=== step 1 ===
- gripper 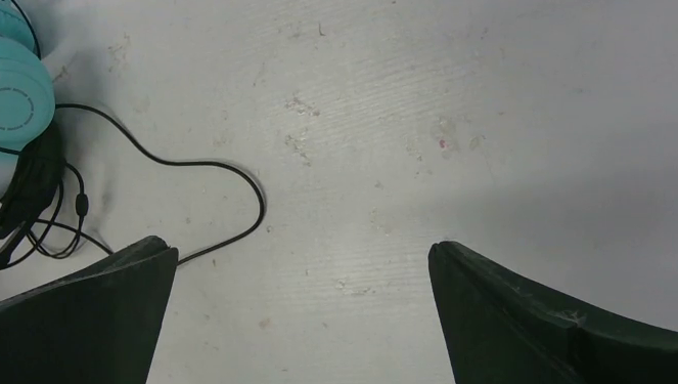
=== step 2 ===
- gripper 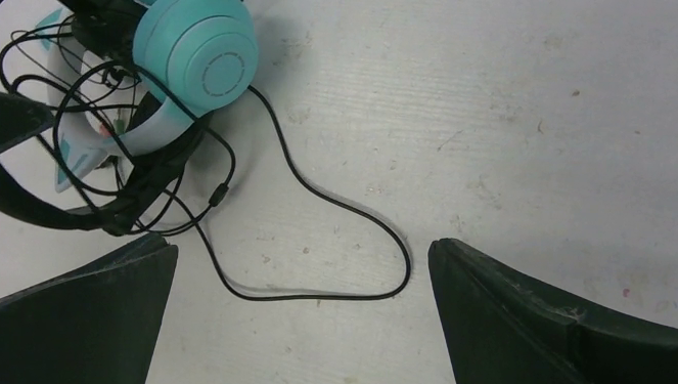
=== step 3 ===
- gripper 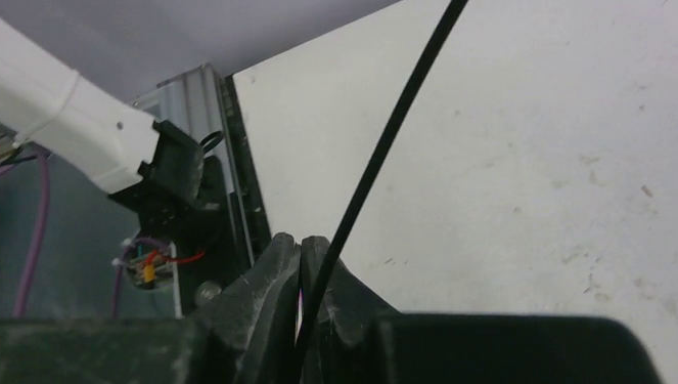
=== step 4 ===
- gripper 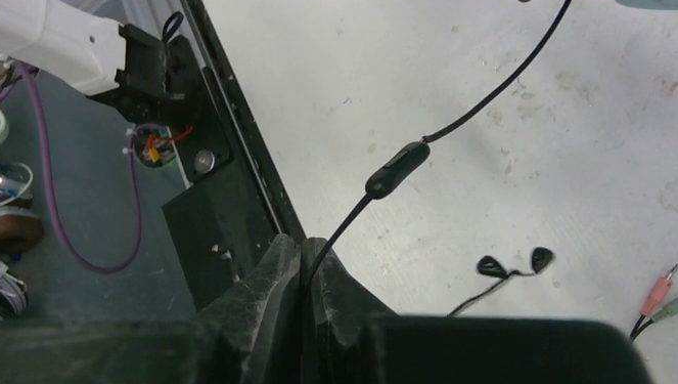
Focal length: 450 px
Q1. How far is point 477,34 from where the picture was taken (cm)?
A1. Roughly 44.5 cm from the viewpoint.

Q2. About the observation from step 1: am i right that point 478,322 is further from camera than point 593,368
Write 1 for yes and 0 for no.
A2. 1

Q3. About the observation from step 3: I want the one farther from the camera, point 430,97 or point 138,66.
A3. Point 138,66, by depth.

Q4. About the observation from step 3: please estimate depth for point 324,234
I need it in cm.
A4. The depth is 47.2 cm.

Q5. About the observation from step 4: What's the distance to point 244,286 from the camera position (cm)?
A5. 9.5 cm, roughly.

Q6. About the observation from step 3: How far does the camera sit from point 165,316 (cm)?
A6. 46.7 cm.

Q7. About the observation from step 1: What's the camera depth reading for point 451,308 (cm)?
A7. 12.7 cm from the camera.

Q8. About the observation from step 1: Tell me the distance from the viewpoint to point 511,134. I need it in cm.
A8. About 29.3 cm.

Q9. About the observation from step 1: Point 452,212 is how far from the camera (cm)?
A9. The depth is 31.1 cm.

